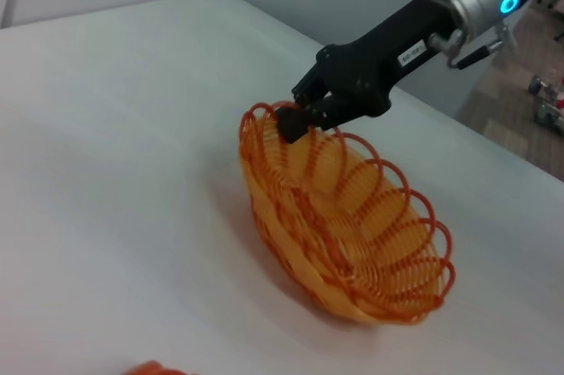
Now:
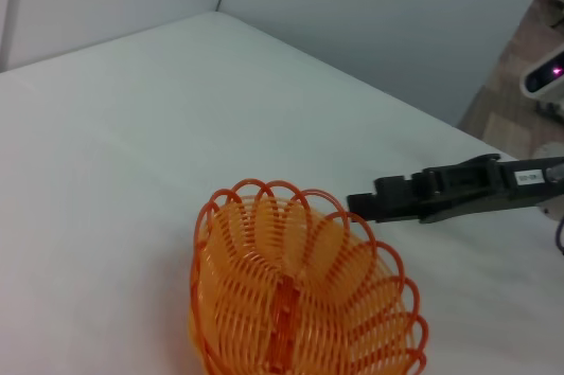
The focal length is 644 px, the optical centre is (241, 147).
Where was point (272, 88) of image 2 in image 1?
[274, 65]
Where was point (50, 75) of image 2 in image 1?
[53, 35]
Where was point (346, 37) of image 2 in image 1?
[348, 23]
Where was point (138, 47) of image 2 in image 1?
[142, 16]
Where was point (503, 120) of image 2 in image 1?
[500, 126]
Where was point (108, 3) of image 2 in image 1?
out of view
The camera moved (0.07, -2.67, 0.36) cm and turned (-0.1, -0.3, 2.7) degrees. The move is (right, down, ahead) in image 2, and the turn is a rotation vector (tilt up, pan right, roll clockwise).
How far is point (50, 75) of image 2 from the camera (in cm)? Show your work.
In image 1: (53, 35)
Lens distortion: small
With the camera's turn undone = (53, 35) rotated by (0.1, 0.3, -2.7) degrees = (52, 43)
Shift in y = 43 - 75 = -32 px
Pixels from centre = 43 - 147 = -104 px
Depth = (focal length * move down - pixels from centre * move ahead) / shift = (644 * (-2.67) - (-104) * 0.36) / (-32) = (-1719.48 - (-37.44)) / (-32) = -1682.04 / (-32) = 52.6 cm
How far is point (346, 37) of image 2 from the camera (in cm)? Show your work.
In image 1: (348, 23)
Lens distortion: small
With the camera's turn undone = (348, 23) rotated by (0.1, 0.3, -2.7) degrees = (346, 17)
Shift in y = 17 - 37 = -20 px
Pixels from centre = 17 - 147 = -130 px
Depth = (focal length * move down - pixels from centre * move ahead) / shift = (644 * (-2.67) - (-130) * 0.36) / (-20) = (-1719.48 - (-46.8)) / (-20) = -1672.68 / (-20) = 83.6 cm
